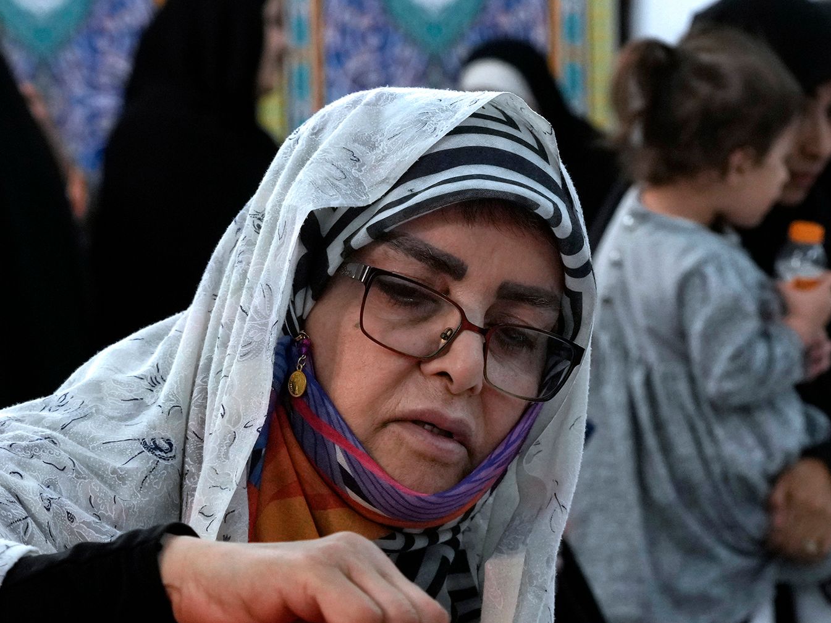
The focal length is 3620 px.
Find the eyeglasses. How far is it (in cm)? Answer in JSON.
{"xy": [447, 322], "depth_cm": 216.8}
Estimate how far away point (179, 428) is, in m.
2.183
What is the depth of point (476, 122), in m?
2.183
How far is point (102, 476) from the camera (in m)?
2.102
